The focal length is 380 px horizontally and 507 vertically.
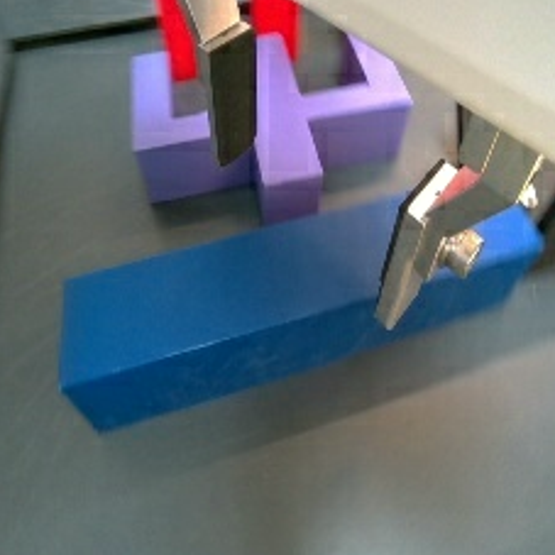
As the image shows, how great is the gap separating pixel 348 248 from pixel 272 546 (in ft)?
0.309

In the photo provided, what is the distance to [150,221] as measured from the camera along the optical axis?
21.7cm

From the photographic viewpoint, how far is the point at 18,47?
0.293 meters

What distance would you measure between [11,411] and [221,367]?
0.320 ft

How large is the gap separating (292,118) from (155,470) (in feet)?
0.486

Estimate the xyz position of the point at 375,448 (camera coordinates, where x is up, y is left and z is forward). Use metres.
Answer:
(-0.055, -0.042, 0.161)

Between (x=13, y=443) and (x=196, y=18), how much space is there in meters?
0.152

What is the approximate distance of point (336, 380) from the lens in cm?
17.5

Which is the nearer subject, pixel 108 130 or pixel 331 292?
pixel 331 292

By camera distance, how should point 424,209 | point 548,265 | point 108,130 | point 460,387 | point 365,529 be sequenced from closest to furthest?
point 424,209 → point 365,529 → point 460,387 → point 548,265 → point 108,130

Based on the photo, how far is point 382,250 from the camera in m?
0.161

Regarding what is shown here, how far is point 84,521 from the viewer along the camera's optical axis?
14.8 centimetres

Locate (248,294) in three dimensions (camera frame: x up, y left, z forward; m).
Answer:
(-0.005, 0.012, 0.151)

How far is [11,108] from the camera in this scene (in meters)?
0.262

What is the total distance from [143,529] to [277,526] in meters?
0.052

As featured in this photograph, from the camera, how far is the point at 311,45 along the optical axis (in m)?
0.296

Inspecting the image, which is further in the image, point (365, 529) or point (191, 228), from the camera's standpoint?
point (191, 228)

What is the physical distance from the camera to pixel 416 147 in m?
0.246

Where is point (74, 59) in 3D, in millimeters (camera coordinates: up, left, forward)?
(122, 151, 287)

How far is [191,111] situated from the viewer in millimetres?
260

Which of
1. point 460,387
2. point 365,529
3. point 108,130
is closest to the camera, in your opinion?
point 365,529

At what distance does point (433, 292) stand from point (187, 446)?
11.6 centimetres
